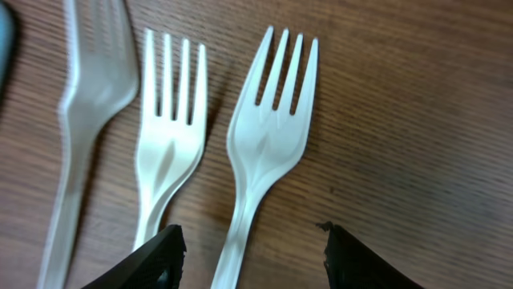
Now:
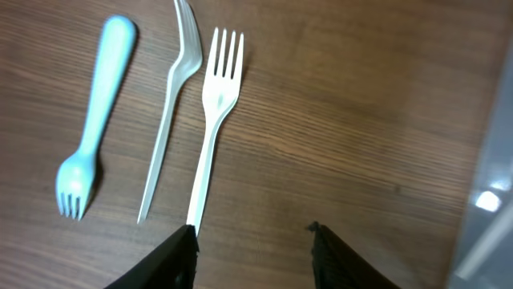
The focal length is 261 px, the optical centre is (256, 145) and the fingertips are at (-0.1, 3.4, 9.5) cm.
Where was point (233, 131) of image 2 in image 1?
[193, 213]
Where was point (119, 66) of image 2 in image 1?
out of view
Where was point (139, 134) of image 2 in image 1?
[33, 205]
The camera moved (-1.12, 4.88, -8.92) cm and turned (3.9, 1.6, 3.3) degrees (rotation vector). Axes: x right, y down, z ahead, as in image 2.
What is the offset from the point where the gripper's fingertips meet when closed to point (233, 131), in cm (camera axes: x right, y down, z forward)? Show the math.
Match in image 1: (193, 213)
Lens distortion: small
Without the rotation = (193, 213) rotated by (-3.9, -1.6, -3.3) degrees = (188, 237)
Disparity in y = 237 - 131 = 106 px
Pixels from centre = 237 - 145 = 92 px
Depth = (focal length * move down - pixels from centre * move ahead) / disparity = (261 * 4.88 - 92 * (-8.92)) / 106 = (1273.68 - (-820.64)) / 106 = 2094.32 / 106 = 19.8 cm
Right of the camera = (x - centre x) * depth / focal length = (233 - 256) * 19.8 / 261 = -1.7 cm
Down from the camera = (y - centre y) * depth / focal length = (131 - 145) * 19.8 / 261 = -1.1 cm
Offset = (right, down, depth) - fingertips = (-1.7, -1.1, 19.8) - (-0.1, 3.4, 9.5) = (-1.6, -4.5, 10.3) cm
Is that point where the fingertips would close? no
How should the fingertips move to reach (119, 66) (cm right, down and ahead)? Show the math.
Match in image 1: out of view, so can't triangulate
Estimated depth ~ 19.0 cm
Right of the camera = (x - centre x) * depth / focal length = (119 - 256) * 19.0 / 261 = -10.0 cm
Down from the camera = (y - centre y) * depth / focal length = (66 - 145) * 19.0 / 261 = -5.8 cm
Offset = (right, down, depth) - fingertips = (-10.0, -5.8, 19.0) - (-0.1, 3.4, 9.5) = (-9.9, -9.2, 9.5) cm
Is that point where the fingertips would close? no
